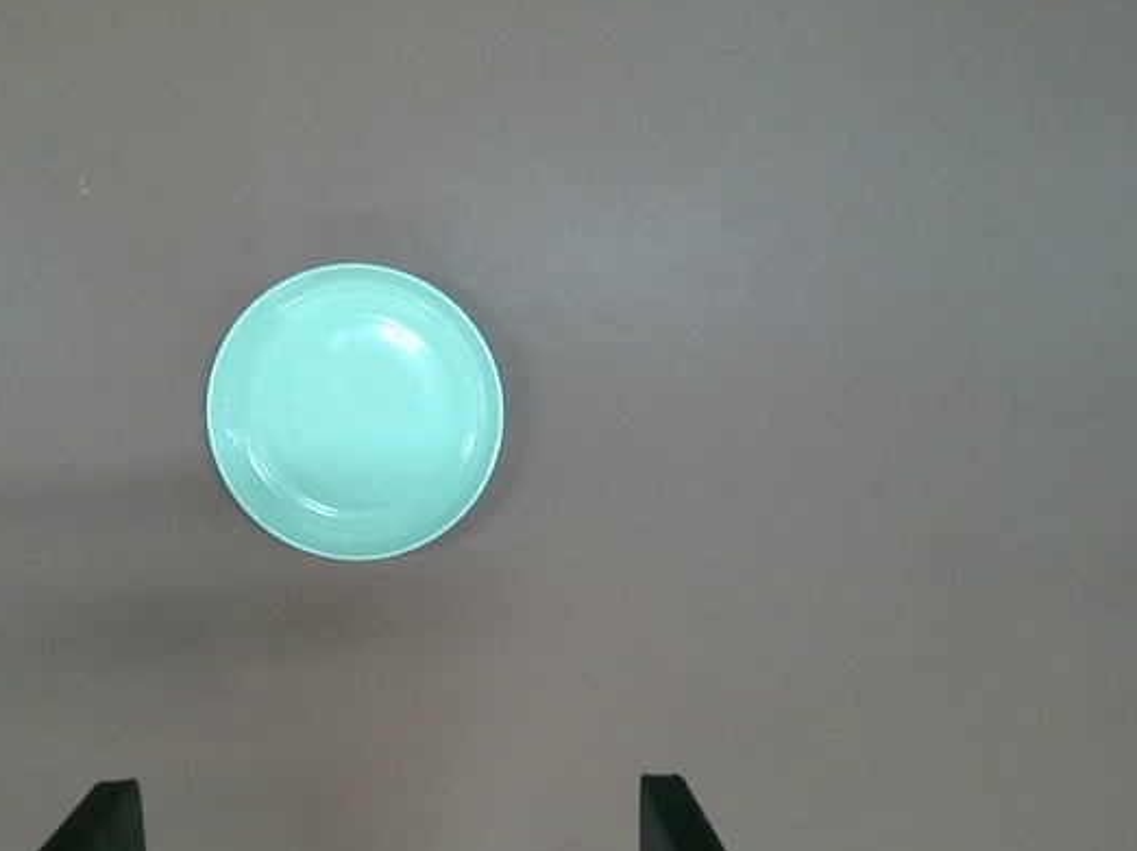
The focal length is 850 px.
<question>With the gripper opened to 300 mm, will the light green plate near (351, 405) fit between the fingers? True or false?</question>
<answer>True.</answer>
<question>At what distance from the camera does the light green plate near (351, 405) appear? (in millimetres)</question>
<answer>580 mm.</answer>
